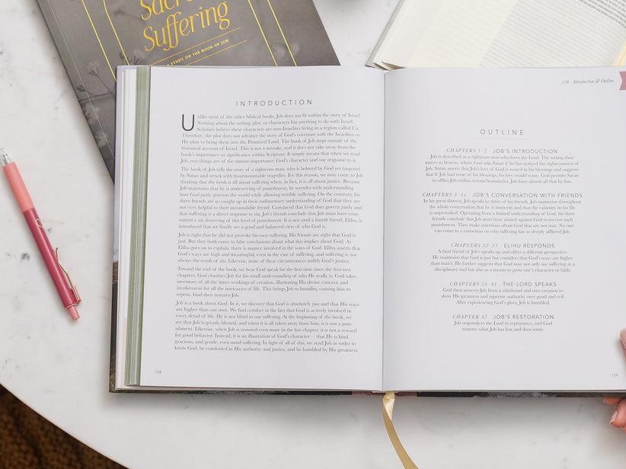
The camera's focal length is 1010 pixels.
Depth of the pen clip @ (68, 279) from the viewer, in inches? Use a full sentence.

Measured from the camera, the pen clip @ (68, 279) is 28.9 inches away.

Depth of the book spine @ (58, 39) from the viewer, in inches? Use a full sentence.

Measured from the camera, the book spine @ (58, 39) is 29.7 inches away.

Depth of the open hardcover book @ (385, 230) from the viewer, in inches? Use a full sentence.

Measured from the camera, the open hardcover book @ (385, 230) is 28.2 inches away.

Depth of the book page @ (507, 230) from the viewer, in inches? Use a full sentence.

Measured from the camera, the book page @ (507, 230) is 28.1 inches away.

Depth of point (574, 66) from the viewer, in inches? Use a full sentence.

Measured from the camera, point (574, 66) is 28.8 inches away.

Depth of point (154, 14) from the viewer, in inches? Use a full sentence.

Measured from the camera, point (154, 14) is 29.7 inches away.

